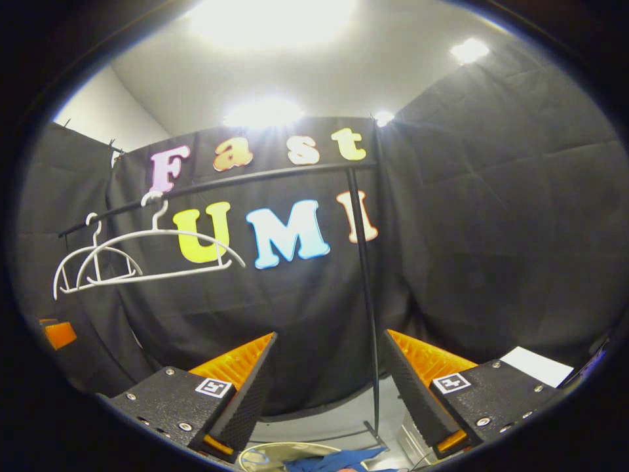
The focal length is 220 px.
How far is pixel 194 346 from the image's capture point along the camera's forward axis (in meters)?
0.679

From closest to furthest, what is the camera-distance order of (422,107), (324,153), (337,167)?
1. (337,167)
2. (422,107)
3. (324,153)

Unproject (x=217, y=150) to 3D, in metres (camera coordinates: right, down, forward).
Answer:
(-0.567, -0.556, 1.022)

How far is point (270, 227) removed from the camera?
3.150ft

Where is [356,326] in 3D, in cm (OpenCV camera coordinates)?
(19.7, 49.1, 90.8)

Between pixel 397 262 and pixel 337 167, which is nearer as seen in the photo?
pixel 337 167

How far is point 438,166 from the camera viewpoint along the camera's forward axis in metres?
0.762

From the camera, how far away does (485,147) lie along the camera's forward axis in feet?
1.638

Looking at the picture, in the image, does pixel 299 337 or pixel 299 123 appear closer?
pixel 299 337

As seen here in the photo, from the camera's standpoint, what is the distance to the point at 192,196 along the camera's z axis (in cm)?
94.9

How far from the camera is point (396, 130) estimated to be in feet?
3.318

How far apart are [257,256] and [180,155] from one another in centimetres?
85.7

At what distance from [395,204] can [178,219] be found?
1.127m

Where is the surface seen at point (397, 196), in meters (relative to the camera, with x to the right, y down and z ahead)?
(0.423, -0.234, 1.001)

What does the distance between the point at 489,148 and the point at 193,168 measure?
1.392 m

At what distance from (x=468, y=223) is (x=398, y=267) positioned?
0.453m

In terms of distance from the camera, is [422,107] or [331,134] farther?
[331,134]

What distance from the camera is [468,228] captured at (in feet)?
2.145

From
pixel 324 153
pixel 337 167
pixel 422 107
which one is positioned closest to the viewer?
pixel 337 167

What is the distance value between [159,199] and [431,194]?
99.1 centimetres

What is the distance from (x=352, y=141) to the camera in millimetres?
1122

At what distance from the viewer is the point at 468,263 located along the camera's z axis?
0.655 m

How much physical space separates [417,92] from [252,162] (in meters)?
2.532
